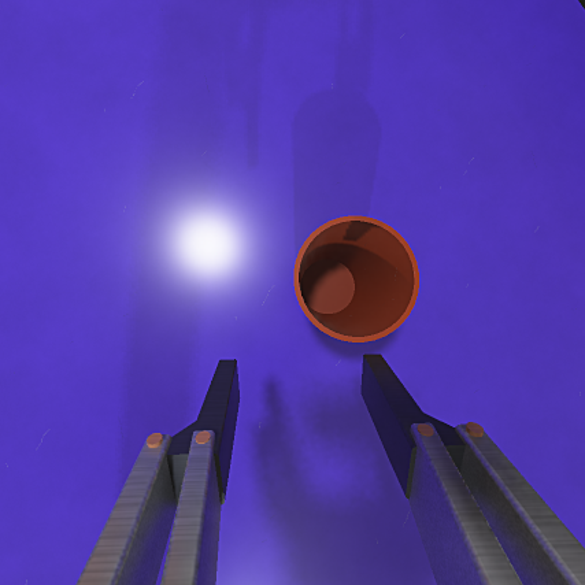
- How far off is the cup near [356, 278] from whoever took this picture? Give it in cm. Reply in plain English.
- 24.7 centimetres, roughly.
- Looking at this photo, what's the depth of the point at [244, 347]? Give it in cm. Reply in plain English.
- Depth: 24.4 centimetres.
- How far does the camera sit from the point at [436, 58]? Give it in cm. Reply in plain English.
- Looks like 27.3 centimetres.
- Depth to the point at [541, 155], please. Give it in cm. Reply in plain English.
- The camera is 27.9 centimetres from the point at [541, 155].
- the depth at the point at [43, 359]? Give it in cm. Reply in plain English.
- I'd estimate 22.7 centimetres.
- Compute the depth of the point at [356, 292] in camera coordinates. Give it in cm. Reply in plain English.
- Roughly 24.7 centimetres from the viewpoint.
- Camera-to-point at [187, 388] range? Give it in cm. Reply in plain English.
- The camera is 23.8 centimetres from the point at [187, 388].
